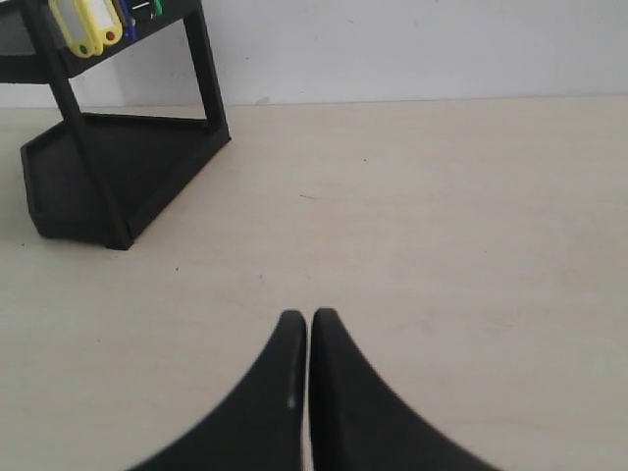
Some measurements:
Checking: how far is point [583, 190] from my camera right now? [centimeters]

45.4 cm

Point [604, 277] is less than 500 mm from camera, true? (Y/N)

Y

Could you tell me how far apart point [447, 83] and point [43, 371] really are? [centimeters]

55.0 cm

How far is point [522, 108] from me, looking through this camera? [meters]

0.609 m

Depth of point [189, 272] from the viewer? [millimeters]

417 mm

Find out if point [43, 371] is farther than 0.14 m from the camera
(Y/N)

Y

